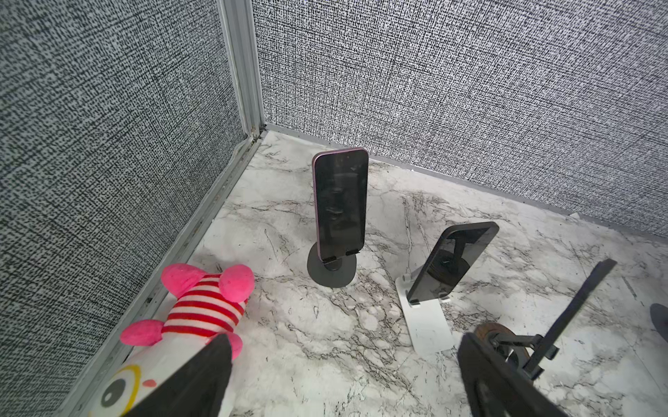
Compared to the pink-and-white plush toy at (212, 296), is the black phone at (339, 167) more to the left or to the right in this photo?
1. left
2. right
Answer:
2
Taking the pink-and-white plush toy at (212, 296) as the fixed target, in which direction, right or left, must the dark round-based phone stand at (335, 274) travel within the frame?
1. right
2. left
Answer:
2
Up or down in the image: which way must the black phone at (339, 167) move to reach the dark round-based phone stand at (335, 274)?
1. up
2. down
Answer:
2
Is the pink-and-white plush toy at (212, 296) down or up from the black phone at (339, 167) as it appears in the image?
1. up
2. down
Answer:
2
